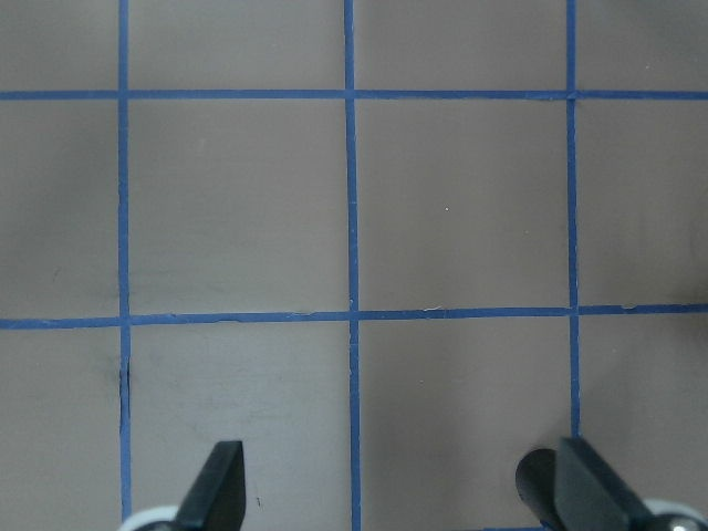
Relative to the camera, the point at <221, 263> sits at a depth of 54.3 centimeters.
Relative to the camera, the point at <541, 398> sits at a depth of 55.6 centimeters.
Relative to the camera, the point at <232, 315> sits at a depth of 54.3 centimeters.
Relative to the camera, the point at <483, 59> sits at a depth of 55.9 centimeters.
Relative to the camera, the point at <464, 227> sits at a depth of 55.6 centimeters.
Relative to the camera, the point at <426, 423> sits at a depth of 55.0 centimeters.
